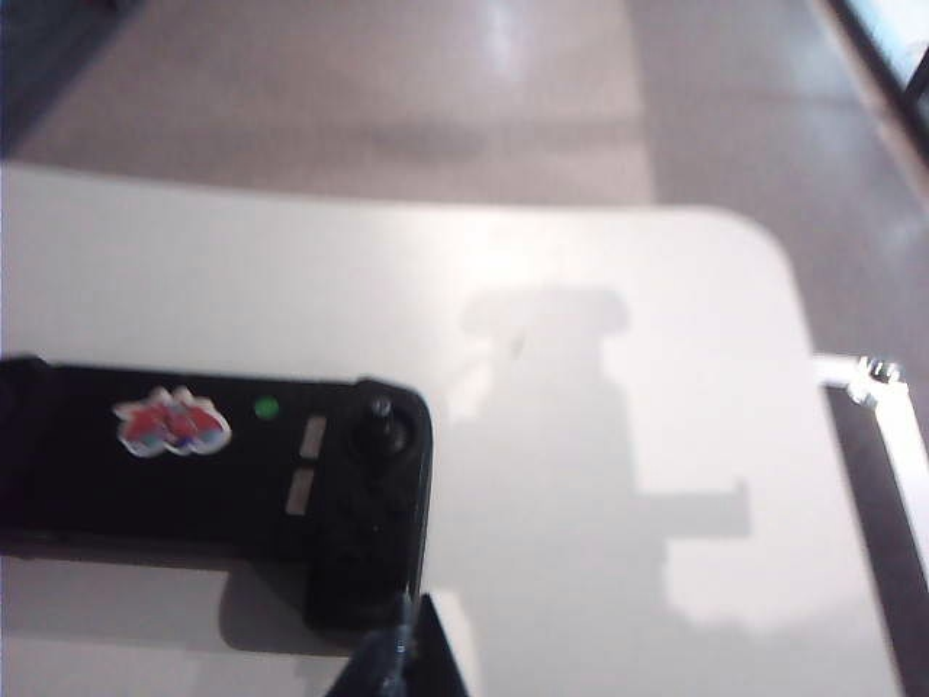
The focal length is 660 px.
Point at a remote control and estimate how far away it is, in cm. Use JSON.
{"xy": [259, 468], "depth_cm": 27.7}
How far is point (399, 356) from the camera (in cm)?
35.2
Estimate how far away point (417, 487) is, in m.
0.263
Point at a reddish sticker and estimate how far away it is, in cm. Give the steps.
Pixel: (176, 421)
Edges: (120, 424), (224, 418)
Span in the image = sqrt((224 - 120)^2 + (424 - 418)^2) = 104 px
Actual span ≈ 4.4 cm
Depth = focal length * actual span / span in the image = 660 * 4.4 / 104 = 27.9 cm
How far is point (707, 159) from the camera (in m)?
1.740
